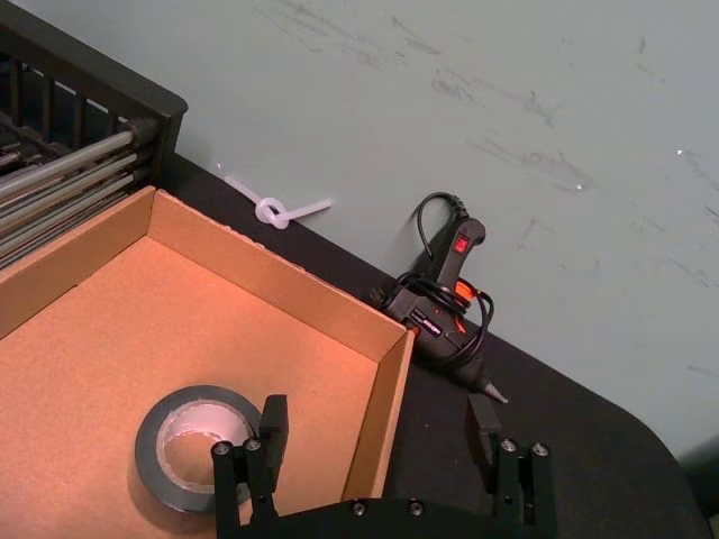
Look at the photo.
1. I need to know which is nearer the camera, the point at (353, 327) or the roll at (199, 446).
the roll at (199, 446)
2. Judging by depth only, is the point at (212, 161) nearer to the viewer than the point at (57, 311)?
no
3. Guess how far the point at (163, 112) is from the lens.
~26.5 cm
